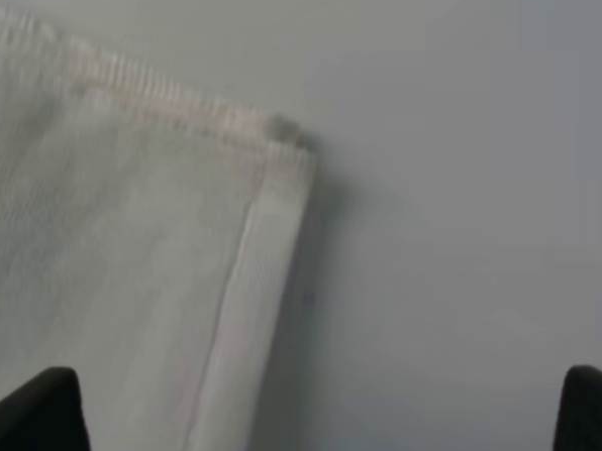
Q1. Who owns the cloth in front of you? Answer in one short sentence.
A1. I can't tell from the photo who owns the cloth.

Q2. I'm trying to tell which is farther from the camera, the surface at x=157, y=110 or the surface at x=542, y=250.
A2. The farther one is the surface at x=542, y=250.

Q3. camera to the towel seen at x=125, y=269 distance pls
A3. Roughly 8.0 inches.

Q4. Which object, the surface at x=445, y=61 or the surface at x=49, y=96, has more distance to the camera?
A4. I think the surface at x=445, y=61.

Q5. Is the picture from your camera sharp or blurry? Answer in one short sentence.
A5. The picture is rather blurry, with soft edges and little fine detail.

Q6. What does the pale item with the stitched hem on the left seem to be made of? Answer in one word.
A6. Fabric

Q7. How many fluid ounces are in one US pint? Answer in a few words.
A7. 16 fluid ounces

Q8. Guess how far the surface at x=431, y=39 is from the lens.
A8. Roughly 10.0 inches.

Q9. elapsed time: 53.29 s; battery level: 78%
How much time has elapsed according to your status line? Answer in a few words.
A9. 53.29 seconds

